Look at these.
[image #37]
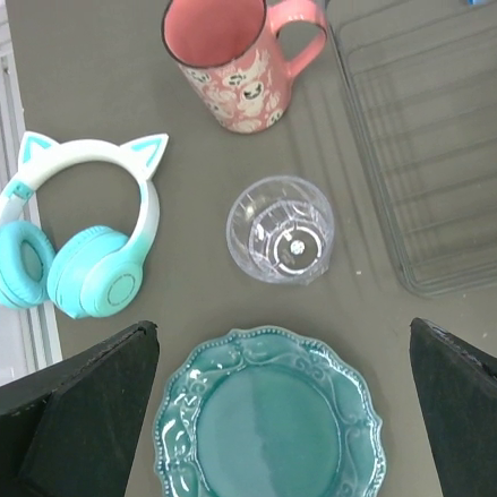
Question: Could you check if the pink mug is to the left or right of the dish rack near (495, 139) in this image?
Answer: left

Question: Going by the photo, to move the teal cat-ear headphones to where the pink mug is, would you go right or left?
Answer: right

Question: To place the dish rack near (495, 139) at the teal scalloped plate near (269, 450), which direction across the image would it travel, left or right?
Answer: left

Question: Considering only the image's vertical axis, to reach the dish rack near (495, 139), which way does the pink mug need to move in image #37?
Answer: down

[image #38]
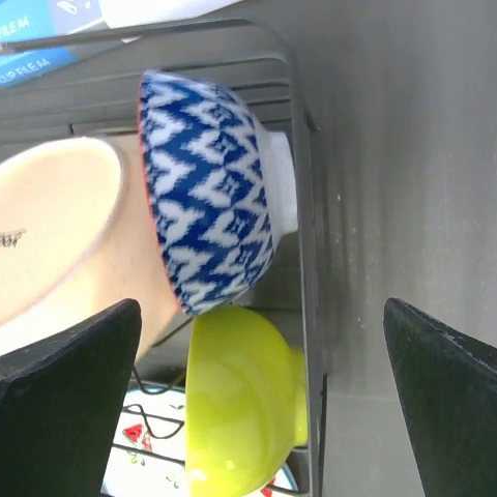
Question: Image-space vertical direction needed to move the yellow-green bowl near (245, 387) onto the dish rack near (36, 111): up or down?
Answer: up

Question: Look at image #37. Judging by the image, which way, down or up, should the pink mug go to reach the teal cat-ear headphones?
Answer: down

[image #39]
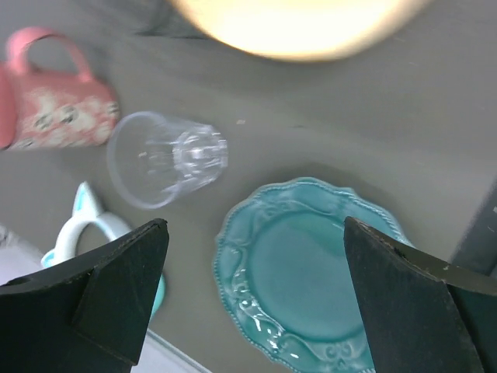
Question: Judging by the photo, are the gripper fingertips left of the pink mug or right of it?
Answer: right

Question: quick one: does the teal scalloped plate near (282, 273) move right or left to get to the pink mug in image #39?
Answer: left

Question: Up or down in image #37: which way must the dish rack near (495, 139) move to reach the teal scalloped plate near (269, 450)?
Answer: down

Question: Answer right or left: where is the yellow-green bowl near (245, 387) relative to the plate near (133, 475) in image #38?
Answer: right

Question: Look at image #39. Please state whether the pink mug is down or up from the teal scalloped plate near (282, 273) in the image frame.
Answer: up

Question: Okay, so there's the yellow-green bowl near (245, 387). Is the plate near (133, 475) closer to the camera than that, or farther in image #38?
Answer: farther

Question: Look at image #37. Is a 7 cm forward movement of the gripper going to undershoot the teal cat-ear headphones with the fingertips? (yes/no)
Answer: yes

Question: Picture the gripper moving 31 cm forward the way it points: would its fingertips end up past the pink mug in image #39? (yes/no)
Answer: yes

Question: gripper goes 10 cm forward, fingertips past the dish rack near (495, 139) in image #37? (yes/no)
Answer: no

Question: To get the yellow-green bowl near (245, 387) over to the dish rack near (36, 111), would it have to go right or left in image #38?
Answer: left

